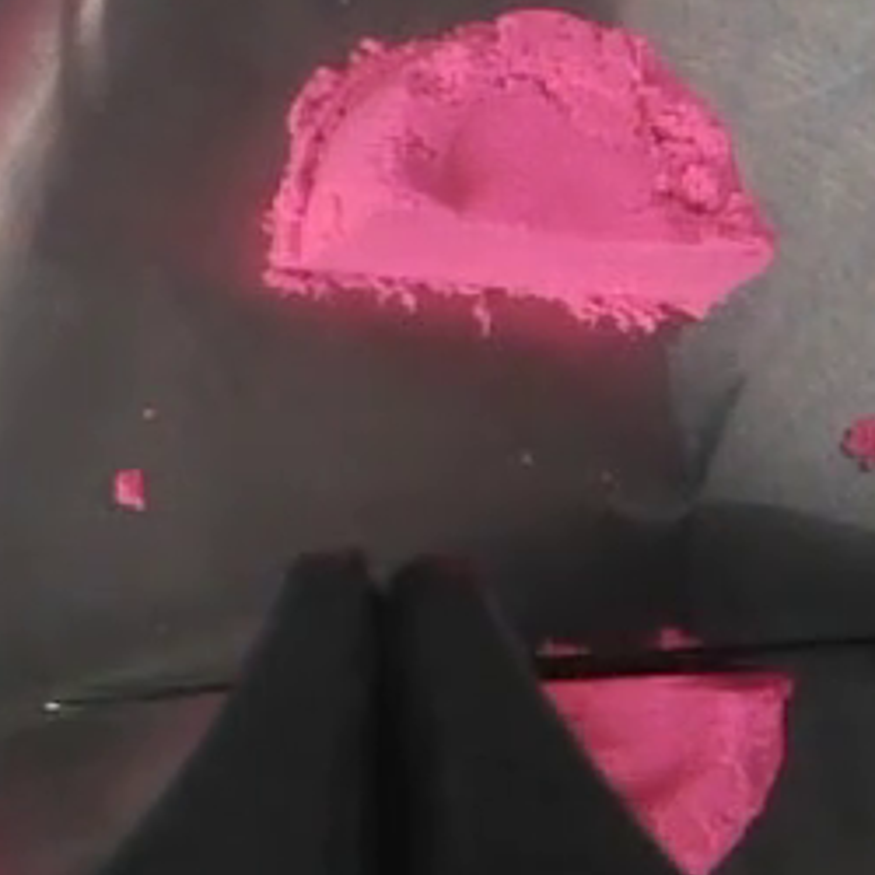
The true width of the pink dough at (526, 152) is 4 centimeters.
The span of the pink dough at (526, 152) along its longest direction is 7 centimeters.
